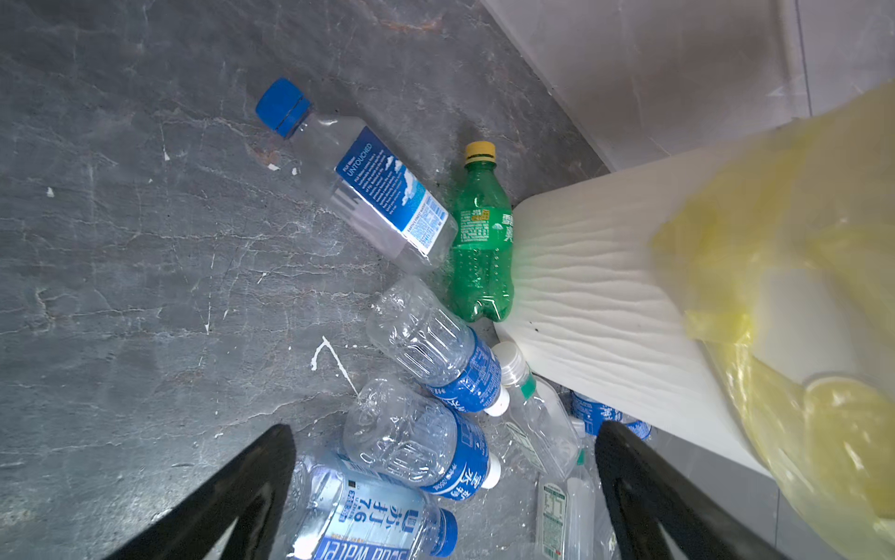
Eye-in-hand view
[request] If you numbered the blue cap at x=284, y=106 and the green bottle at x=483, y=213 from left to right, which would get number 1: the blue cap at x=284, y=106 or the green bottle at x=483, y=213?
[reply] the blue cap
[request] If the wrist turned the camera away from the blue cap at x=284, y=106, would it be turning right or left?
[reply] right
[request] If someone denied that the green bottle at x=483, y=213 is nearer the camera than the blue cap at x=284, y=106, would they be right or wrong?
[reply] right
